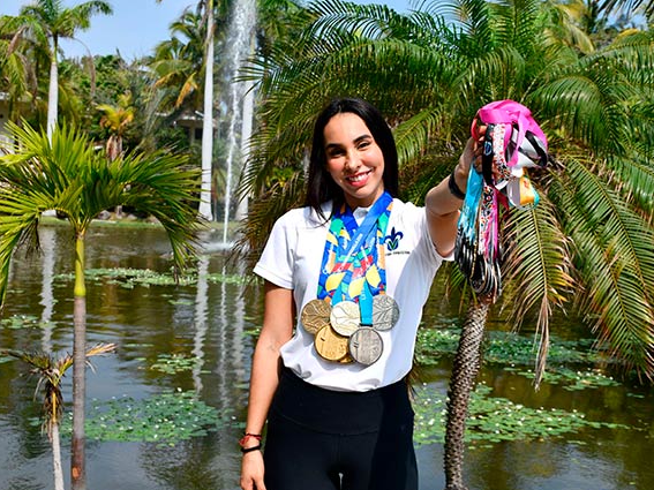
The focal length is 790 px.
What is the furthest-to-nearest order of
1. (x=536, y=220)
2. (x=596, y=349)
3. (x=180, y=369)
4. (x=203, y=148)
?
(x=203, y=148) → (x=596, y=349) → (x=180, y=369) → (x=536, y=220)

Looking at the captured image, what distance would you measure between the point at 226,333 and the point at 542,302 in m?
8.83

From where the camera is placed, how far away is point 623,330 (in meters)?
5.87

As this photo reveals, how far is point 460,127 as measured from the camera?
6869 mm

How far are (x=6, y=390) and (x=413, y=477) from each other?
8854 millimetres

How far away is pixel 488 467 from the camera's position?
7981 mm

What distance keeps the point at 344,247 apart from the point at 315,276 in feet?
0.35

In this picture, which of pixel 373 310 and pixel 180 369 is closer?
pixel 373 310

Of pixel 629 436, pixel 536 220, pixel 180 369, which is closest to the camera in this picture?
pixel 536 220

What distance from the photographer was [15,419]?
8727mm

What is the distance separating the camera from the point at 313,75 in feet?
21.6

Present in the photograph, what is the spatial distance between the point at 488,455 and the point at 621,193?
3212 mm

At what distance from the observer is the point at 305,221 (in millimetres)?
2138

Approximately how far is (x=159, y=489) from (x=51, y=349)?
542 centimetres

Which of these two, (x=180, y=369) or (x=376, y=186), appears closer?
(x=376, y=186)

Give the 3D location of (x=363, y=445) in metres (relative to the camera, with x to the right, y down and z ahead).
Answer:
(0.09, 0.51, 2.00)

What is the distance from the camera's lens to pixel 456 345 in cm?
1371

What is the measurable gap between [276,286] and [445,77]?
4.90m

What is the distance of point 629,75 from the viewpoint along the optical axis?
7.02 meters

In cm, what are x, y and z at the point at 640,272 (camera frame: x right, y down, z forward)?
(242, 21, 604)

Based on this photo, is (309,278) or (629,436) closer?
(309,278)

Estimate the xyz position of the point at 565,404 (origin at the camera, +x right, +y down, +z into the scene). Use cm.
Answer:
(319, 213, 1048)

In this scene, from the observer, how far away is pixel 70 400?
9.74 metres
